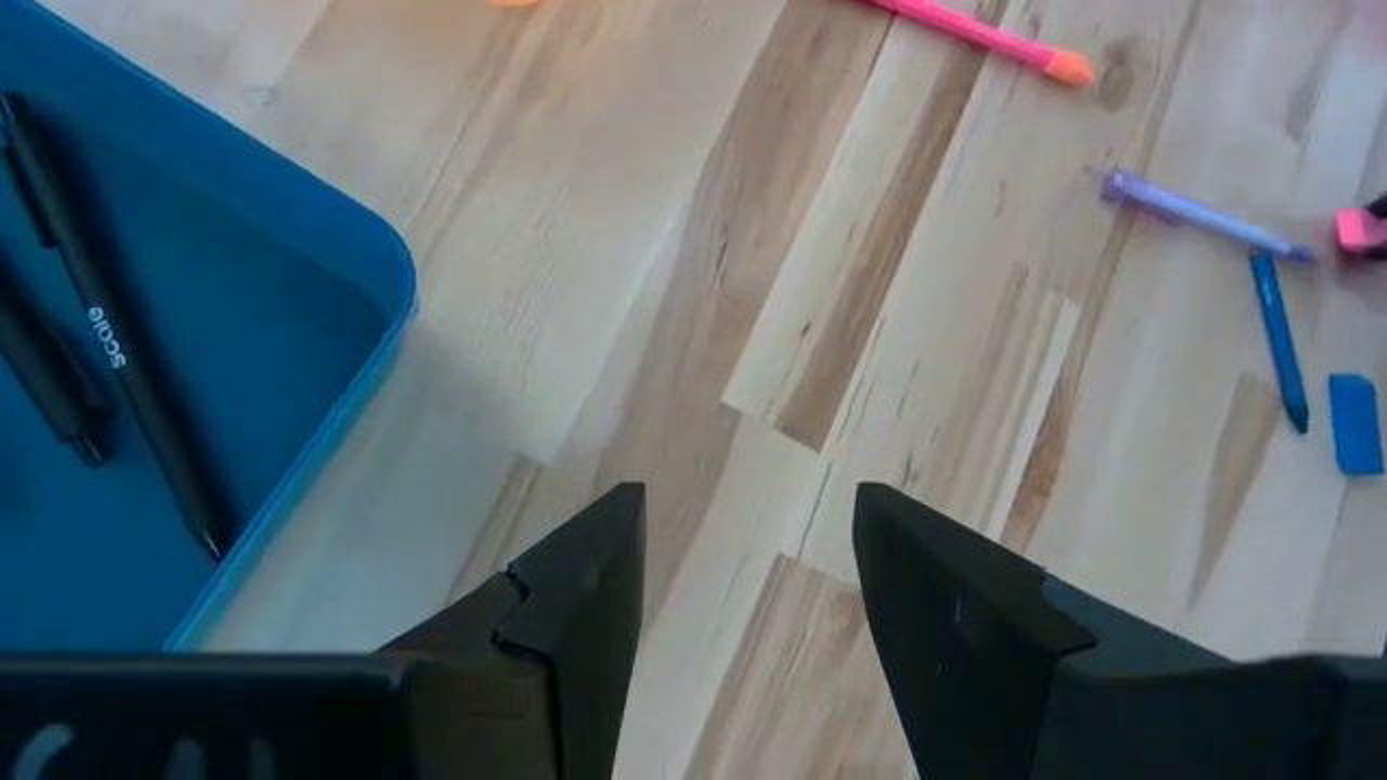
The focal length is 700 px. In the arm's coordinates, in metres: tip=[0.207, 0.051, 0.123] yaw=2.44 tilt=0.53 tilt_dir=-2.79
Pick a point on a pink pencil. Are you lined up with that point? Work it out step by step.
Pink pencil: pixel (1063, 63)
Spot straight below the gripper: (617, 493)
Gap right in the image ≈ 0.193 m
Gap up in the image ≈ 0.184 m
Image right, in the arm's axes = (cos(yaw), sin(yaw)) = (cos(2.44), sin(2.44)) = (-0.764, 0.645)
Image up, in the arm's axes = (-sin(yaw), cos(yaw)) = (-0.645, -0.764)
Move = gap right · image right + gap up · image up = 0.193 · (-0.764, 0.645) + 0.184 · (-0.645, -0.764) = (-0.266, -0.016) m
New position = tip + move = (0.207, 0.051) + (-0.266, -0.016) = (-0.059, 0.035) m
Distance to move = √((-0.266)² + (-0.016)²) = 0.266 m
Lined up (within 0.02 m)? 0.266 ≥ 0.02, so no
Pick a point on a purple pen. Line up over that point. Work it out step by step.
Purple pen: pixel (1130, 187)
Spot straight below the gripper: (617, 493)
Gap right in the image ≈ 0.230 m
Gap up in the image ≈ 0.133 m
Image right, in the arm's axes = (cos(yaw), sin(yaw)) = (cos(2.44), sin(2.44)) = (-0.764, 0.645)
Image up, in the arm's axes = (-sin(yaw), cos(yaw)) = (-0.645, -0.764)
Move = gap right · image right + gap up · image up = 0.230 · (-0.764, 0.645) + 0.133 · (-0.645, -0.764) = (-0.262, 0.047) m
New position = tip + move = (0.207, 0.051) + (-0.262, 0.047) = (-0.055, 0.098) m
Distance to move = √((-0.262)² + 0.047²) = 0.266 m
Lined up to begin with (within 0.02 m)? 0.266 ≥ 0.02, so no
